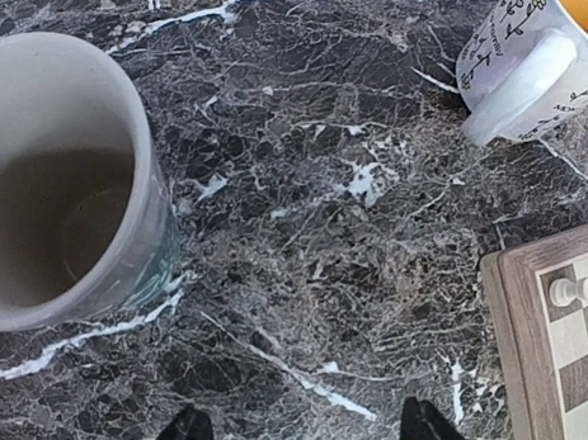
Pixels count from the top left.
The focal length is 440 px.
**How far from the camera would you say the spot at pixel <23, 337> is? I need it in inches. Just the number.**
8.6

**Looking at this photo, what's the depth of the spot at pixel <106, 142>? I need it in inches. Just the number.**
7.0

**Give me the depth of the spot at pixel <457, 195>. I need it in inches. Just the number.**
10.6

